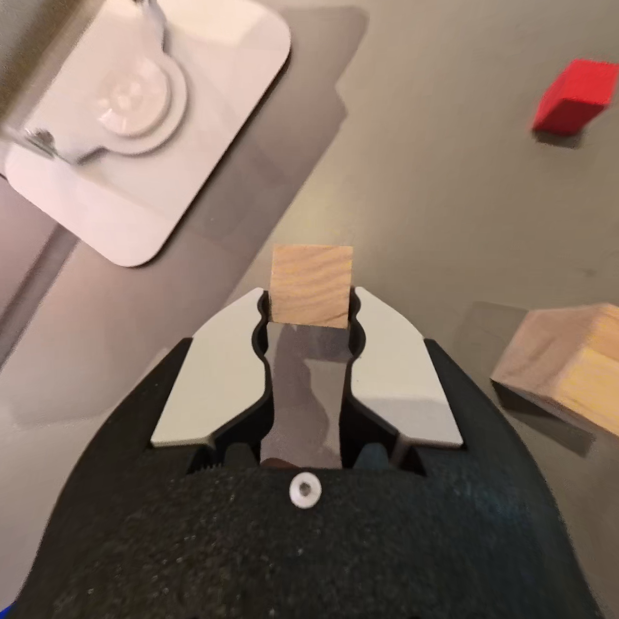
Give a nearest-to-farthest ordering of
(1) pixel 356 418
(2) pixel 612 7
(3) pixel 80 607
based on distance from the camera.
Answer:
(3) pixel 80 607, (1) pixel 356 418, (2) pixel 612 7

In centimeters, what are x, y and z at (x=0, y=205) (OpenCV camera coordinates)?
(-26.6, -8.9, 22.3)

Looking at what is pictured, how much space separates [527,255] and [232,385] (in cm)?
19.7

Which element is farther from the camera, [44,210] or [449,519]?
[44,210]

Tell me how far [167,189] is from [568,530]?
34.9 cm

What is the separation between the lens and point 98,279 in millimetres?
207

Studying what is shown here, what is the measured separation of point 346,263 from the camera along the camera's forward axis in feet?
0.397

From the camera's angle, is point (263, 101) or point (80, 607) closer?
point (80, 607)

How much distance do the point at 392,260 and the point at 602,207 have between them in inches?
5.24

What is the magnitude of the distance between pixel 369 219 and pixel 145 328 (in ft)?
0.610

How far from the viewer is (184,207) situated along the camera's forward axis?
0.647ft

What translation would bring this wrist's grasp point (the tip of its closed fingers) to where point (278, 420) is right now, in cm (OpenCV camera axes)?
(-2.1, 8.7, 3.9)

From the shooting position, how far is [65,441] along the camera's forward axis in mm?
200

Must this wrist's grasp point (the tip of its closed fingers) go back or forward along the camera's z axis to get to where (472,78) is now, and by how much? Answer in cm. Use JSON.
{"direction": "forward", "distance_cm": 3.8}

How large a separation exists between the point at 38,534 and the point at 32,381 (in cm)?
11.5

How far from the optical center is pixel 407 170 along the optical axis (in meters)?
0.183

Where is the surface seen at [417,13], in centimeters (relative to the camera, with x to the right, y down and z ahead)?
(7.9, -21.5, 18.9)

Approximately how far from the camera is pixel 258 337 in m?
0.097

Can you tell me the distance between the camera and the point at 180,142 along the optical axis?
202 millimetres

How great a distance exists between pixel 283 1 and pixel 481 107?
0.174 m

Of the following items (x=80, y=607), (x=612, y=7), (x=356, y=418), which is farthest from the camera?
(x=612, y=7)

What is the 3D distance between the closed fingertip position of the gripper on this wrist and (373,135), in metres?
0.133

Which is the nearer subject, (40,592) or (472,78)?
(40,592)

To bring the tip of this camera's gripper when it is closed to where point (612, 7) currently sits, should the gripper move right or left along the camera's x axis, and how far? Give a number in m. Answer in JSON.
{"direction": "right", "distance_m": 0.202}

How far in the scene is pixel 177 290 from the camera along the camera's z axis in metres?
0.198

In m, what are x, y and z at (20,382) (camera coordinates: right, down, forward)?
(-0.233, 0.059, 0.209)

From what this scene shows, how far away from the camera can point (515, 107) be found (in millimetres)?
176
